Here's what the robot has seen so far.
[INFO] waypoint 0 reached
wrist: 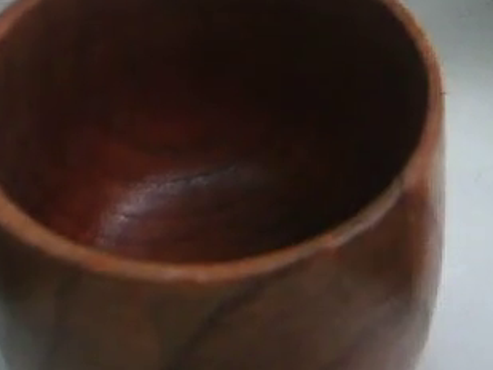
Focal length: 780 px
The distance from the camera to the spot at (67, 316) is 95 mm.
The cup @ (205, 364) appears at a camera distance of 96 mm.
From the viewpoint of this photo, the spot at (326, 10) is 125 mm away.
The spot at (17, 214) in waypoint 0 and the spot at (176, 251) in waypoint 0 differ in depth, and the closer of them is the spot at (17, 214) in waypoint 0.
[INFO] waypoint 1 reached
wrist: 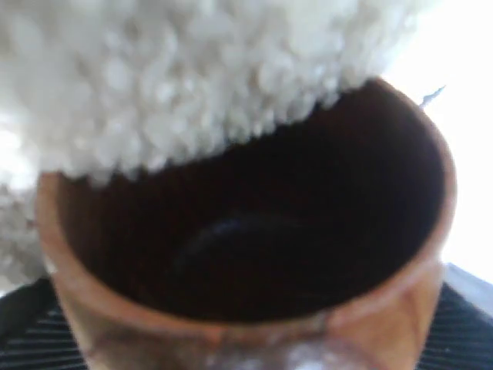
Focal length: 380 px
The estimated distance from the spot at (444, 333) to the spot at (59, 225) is 77 mm.
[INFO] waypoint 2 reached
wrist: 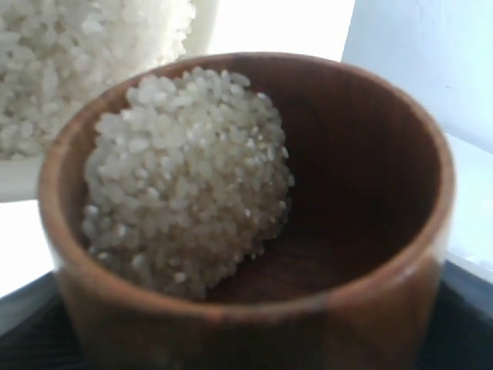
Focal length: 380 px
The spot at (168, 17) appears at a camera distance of 136 mm.
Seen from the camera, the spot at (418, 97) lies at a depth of 506 mm.
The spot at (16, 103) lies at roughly 109 mm from the camera.
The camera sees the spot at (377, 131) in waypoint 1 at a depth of 91 mm.
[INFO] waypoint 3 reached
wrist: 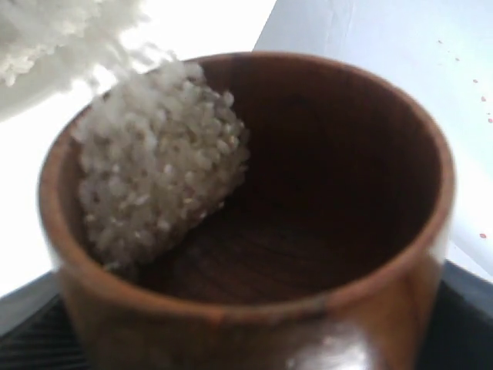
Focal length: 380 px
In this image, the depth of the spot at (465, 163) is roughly 506 mm.
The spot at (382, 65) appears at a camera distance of 503 mm.
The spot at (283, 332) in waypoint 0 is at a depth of 94 mm.
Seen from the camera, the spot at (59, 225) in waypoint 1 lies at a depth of 64 mm.
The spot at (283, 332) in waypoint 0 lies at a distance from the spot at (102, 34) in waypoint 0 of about 64 mm.
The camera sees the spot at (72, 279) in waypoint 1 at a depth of 59 mm.
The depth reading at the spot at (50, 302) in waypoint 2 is 74 mm.
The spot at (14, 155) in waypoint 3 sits 214 mm from the camera.
